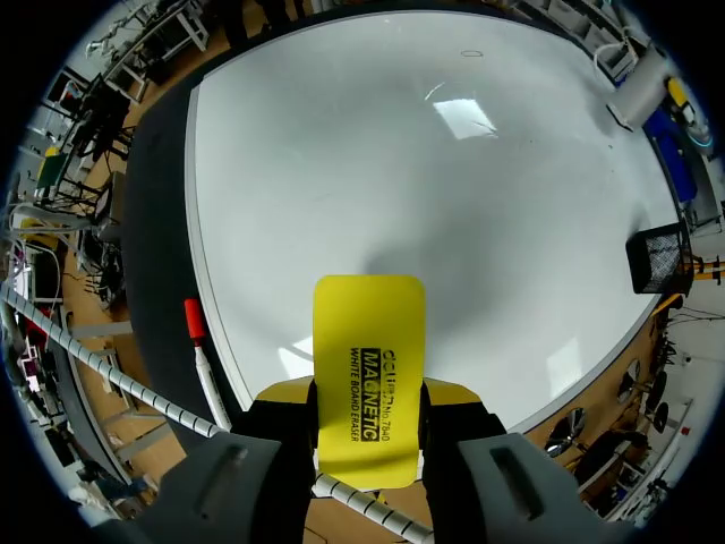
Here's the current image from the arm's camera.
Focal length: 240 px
The distance separating the marker pen at (206,367) and the eraser at (368,333) is roughly 19.1 centimeters.
Of the whiteboard at (374,159) and the eraser at (368,333), the camera is farther from the whiteboard.
The depth of the marker pen at (206,367) is 18.1 centimeters.
The surface at (216,237) lies at roughly 18.7 centimeters from the camera.
From the camera's viewpoint, the closer of the surface at (262,200) and the surface at (385,337) is the surface at (385,337).
Judging by eye, the surface at (249,183) is 18.8 centimeters from the camera.
In camera coordinates, the surface at (395,362) has a depth of 9.2 centimeters.
